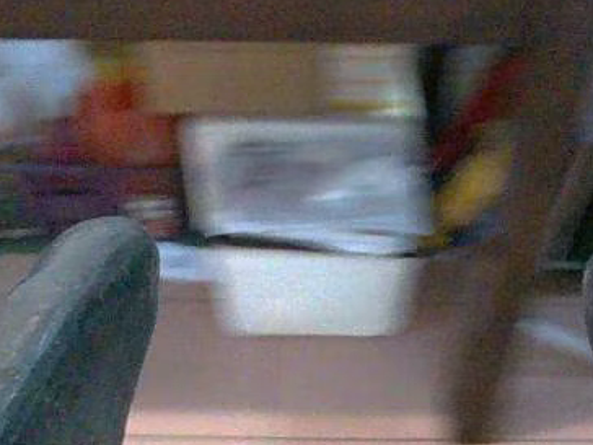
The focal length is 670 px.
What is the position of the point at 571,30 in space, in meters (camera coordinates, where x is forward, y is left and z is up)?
(0.506, -0.214, 0.150)

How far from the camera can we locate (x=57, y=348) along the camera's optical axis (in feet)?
0.224

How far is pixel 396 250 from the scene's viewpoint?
0.903 m

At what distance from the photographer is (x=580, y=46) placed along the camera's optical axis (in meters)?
0.518

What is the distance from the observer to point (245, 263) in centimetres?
94.9

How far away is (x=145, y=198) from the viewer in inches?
47.03

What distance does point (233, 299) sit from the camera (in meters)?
1.015

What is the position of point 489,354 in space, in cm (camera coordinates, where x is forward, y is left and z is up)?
(80.5, -23.7, -16.2)

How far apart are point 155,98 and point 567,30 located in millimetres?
712

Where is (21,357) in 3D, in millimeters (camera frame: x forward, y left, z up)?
(66, 27, -13)

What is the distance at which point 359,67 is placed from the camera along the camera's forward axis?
105.4 centimetres

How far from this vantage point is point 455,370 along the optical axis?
2.894ft

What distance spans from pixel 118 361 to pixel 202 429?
36.38 inches

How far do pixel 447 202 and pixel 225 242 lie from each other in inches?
13.84

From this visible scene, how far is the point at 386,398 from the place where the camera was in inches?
38.80
